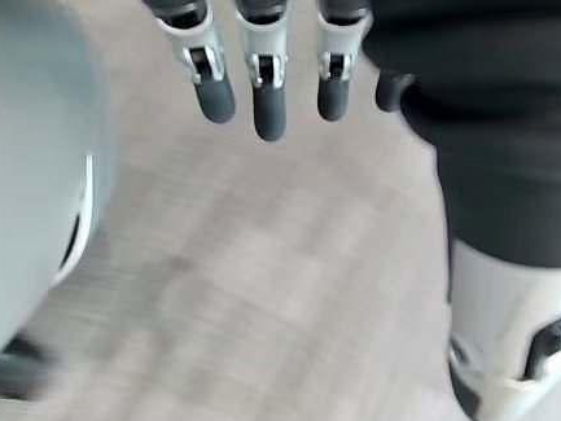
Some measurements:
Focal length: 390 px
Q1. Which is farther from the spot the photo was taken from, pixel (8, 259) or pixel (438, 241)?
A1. Pixel (438, 241)

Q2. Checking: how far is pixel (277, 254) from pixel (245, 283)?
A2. 66 mm

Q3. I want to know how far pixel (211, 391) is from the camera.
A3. 572 mm

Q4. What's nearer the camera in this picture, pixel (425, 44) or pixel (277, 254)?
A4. Pixel (425, 44)

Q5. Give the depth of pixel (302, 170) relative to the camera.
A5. 628 mm

